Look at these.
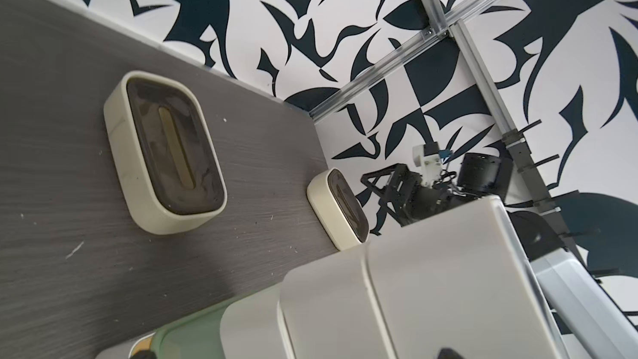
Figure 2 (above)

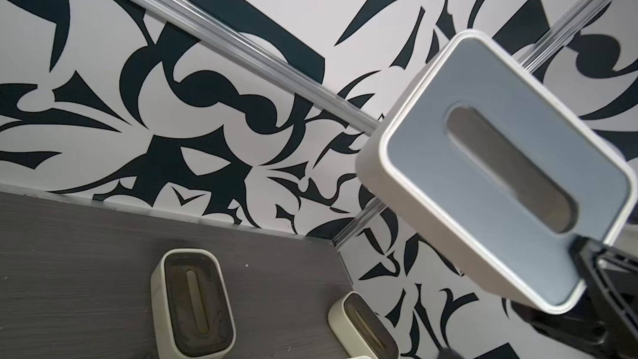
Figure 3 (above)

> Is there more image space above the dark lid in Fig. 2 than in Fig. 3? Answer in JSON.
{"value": "no"}
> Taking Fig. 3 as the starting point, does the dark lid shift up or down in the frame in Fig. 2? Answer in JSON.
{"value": "up"}
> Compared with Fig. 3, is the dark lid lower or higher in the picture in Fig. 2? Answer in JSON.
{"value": "higher"}
